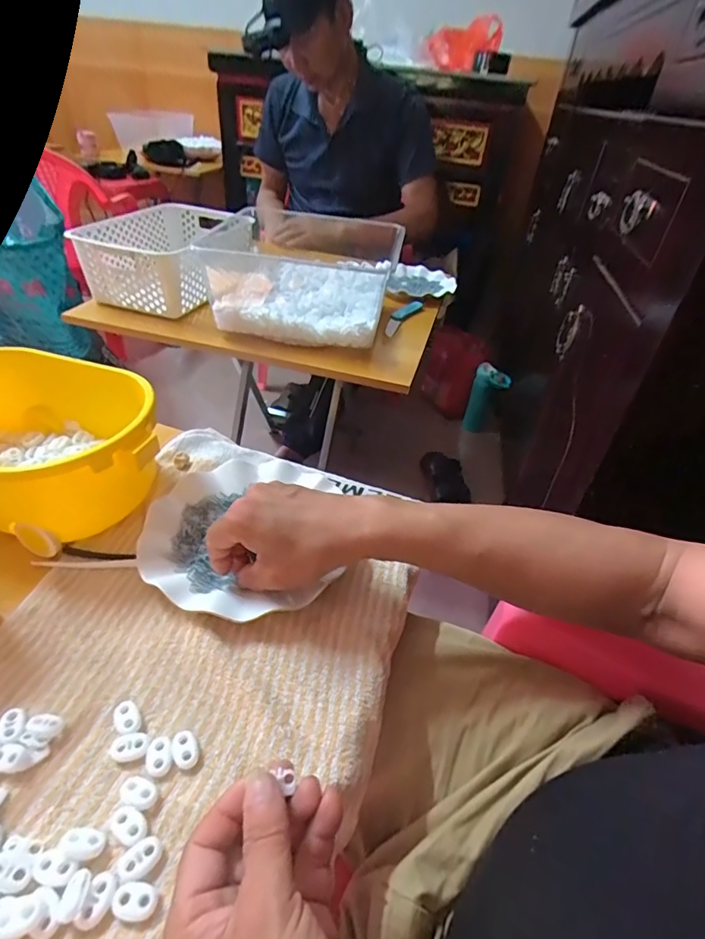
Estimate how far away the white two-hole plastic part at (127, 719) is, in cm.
31.7
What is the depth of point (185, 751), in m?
0.304
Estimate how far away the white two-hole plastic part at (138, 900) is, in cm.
24.9
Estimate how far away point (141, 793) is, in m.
0.281
